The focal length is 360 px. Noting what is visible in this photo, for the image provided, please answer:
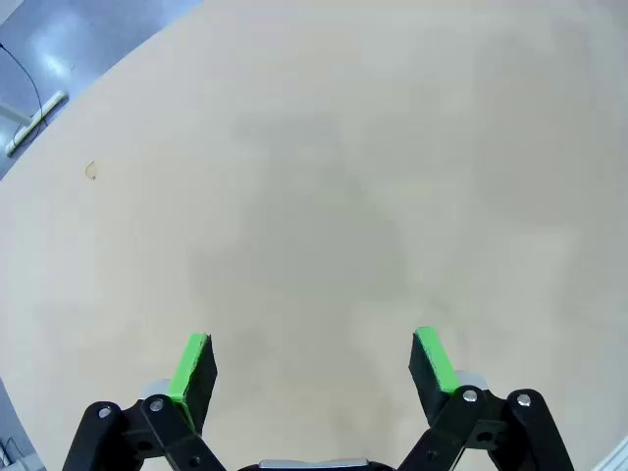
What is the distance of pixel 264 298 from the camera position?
0.840ft

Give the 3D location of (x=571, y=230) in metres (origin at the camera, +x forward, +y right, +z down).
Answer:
(0.234, 0.209, -0.010)

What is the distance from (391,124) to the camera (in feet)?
0.853

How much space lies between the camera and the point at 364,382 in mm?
241

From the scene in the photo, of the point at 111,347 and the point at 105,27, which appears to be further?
the point at 105,27

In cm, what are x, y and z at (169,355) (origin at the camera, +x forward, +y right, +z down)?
(26.0, -11.4, 9.1)

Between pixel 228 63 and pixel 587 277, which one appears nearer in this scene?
pixel 587 277

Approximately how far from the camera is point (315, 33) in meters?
0.278

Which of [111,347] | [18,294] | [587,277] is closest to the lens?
[587,277]

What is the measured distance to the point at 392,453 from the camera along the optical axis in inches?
9.12

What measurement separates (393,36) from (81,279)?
353 mm

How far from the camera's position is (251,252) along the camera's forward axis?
0.856ft

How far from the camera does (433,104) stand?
25.8 centimetres

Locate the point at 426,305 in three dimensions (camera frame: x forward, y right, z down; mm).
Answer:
(242, 81, 45)

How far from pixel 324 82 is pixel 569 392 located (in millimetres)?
327

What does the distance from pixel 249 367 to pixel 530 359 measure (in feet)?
0.706

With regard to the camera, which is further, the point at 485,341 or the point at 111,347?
the point at 111,347

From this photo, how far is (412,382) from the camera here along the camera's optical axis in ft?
0.777

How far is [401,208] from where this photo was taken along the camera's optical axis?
9.91 inches

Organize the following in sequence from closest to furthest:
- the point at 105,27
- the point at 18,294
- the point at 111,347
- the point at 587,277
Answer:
the point at 587,277, the point at 111,347, the point at 18,294, the point at 105,27

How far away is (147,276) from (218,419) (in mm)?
128

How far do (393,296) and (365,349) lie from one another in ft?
0.140

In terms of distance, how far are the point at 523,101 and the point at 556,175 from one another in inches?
2.70
